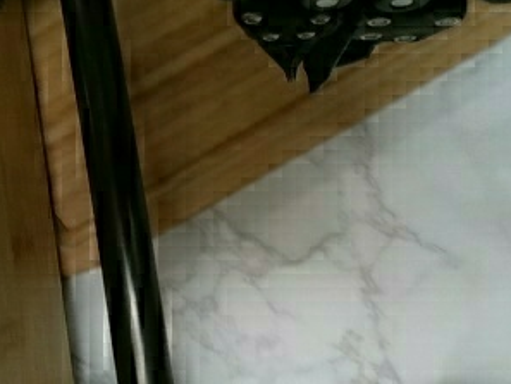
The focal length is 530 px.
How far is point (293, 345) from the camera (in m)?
0.28
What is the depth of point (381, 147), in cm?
29.0
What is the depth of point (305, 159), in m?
0.29
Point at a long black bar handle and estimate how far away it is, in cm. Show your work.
Location: (102, 99)
Edge pixels: (89, 181), (140, 173)
Span in pixels = √((140 − 89)² + (181 − 173)²) = 52 px
True span ≈ 2.1 cm
Depth = focal length × true span ÷ span in pixels = 530 × 2.1 ÷ 52 = 21.4 cm
